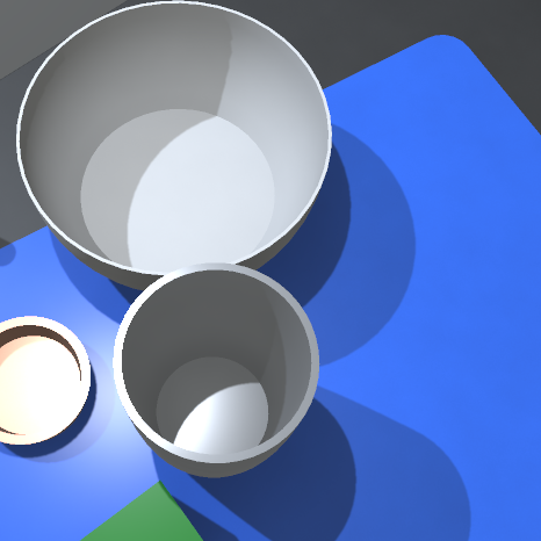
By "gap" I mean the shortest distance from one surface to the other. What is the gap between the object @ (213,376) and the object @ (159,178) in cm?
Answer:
1.0
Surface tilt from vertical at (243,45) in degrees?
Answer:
8
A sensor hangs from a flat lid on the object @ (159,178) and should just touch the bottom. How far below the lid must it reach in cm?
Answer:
6.5
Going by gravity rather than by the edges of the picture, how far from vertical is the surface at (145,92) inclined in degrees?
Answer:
28
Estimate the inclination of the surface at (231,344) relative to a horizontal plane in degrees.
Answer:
82
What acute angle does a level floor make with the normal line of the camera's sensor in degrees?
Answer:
68
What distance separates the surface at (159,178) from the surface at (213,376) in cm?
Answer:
11.5
